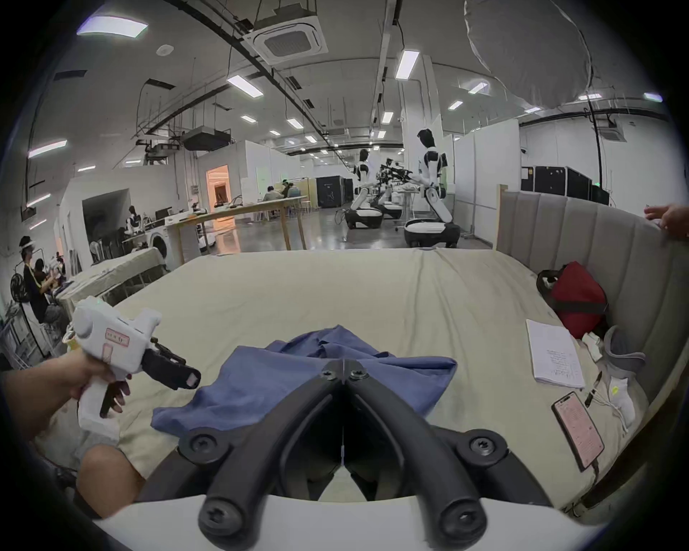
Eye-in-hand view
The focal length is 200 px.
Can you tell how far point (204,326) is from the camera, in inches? Roughly 19.3 in.
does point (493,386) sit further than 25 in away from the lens No
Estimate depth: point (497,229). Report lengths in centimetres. It's about 91.9 cm away.
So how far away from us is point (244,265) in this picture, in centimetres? About 97.7 cm from the camera.
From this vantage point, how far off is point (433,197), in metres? 2.226 m, roughly.
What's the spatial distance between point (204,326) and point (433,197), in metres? Estimated: 2.547 m.
